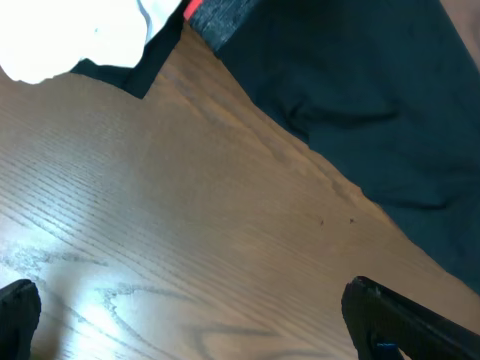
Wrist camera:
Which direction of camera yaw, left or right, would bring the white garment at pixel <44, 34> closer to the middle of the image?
Left.
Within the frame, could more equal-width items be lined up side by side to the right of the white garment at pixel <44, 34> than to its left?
Yes.
